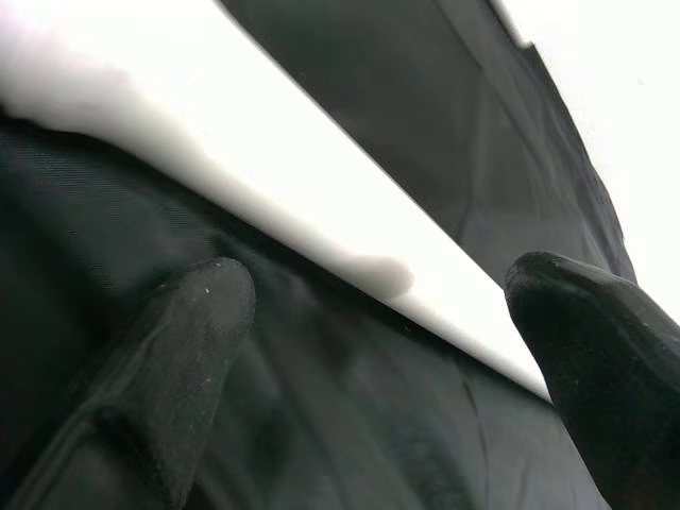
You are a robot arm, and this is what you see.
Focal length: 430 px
1. Is the surface at (98, 377) nearer the camera than the surface at (397, 355), or is it the reverse?
The surface at (98, 377).
2. Camera distance of the surface at (136, 152)? Report lengths in centimeters.
~9.3 cm.
3. Guess how far the surface at (162, 271) is from the lens. Report lengths in centimeters.
~9.3 cm.
4. The surface at (177, 349) vs the surface at (302, 346): is the first one farther from the camera?
No.
